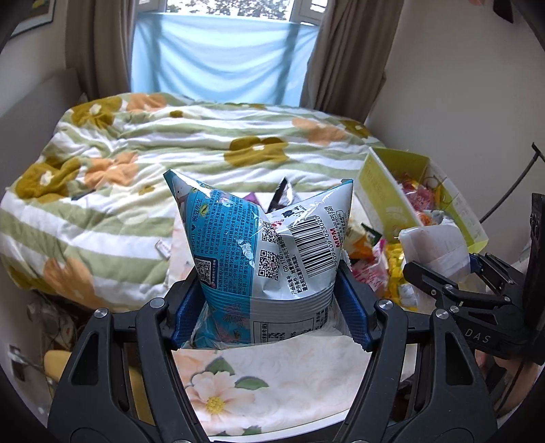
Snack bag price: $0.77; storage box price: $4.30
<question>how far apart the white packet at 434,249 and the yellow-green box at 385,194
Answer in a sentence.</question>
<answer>The actual distance between the white packet at 434,249 and the yellow-green box at 385,194 is close to 24.4 cm.</answer>
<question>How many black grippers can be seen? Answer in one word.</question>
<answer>Two</answer>
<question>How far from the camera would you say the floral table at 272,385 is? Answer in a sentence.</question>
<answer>By my estimate, the floral table at 272,385 is 20.6 cm from the camera.</answer>
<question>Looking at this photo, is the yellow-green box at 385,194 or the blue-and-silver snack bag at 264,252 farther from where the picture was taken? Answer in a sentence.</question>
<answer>Checking the yellow-green box at 385,194 against the blue-and-silver snack bag at 264,252, the farther from the camera turns out to be the yellow-green box.</answer>
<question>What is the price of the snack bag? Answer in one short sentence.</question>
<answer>The snack bag costs $0.77.</answer>
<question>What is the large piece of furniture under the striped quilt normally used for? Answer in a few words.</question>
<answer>Sleeping or resting on</answer>
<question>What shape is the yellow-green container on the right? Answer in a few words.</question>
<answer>A rectangular box</answer>
